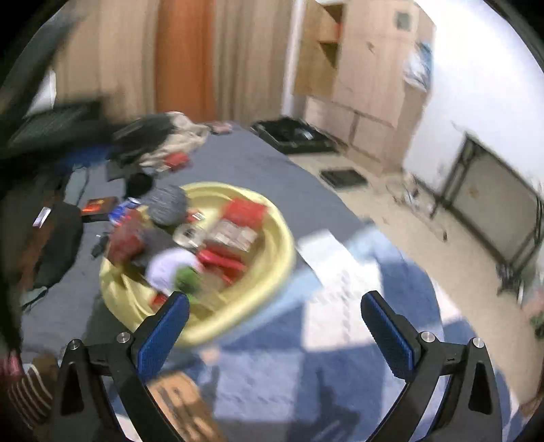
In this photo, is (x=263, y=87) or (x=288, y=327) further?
(x=263, y=87)

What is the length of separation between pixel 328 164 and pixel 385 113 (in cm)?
61.2

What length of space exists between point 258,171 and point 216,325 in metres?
0.313

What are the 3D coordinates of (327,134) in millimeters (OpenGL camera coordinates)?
(491, 918, -1784)

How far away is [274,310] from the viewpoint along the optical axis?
212 millimetres

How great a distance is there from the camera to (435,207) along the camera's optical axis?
1140mm

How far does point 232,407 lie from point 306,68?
219.4cm

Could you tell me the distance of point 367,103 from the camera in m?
1.300

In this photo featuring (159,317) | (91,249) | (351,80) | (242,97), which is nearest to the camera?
(159,317)

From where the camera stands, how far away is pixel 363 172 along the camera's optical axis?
153.0cm

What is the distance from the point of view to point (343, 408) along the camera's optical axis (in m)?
0.135

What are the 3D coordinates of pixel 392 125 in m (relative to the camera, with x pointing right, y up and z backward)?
(0.852, 0.783, -1.222)

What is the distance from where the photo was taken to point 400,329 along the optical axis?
72 mm

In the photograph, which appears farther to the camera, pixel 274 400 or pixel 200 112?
pixel 200 112

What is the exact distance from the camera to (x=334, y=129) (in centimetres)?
168.8

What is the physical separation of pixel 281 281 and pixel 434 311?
0.657 feet

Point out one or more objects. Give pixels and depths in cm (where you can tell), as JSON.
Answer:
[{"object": "black case", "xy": [295, 135], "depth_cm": 157.6}, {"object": "blue-and-white checked blanket", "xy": [340, 306], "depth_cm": 21.4}, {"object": "basin", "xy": [279, 245], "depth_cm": 24.7}, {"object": "grey ball", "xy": [168, 203], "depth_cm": 26.3}, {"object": "metal-framed table", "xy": [492, 203]}, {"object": "red box", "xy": [177, 159], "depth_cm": 42.6}]

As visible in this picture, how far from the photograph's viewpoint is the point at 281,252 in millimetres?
241
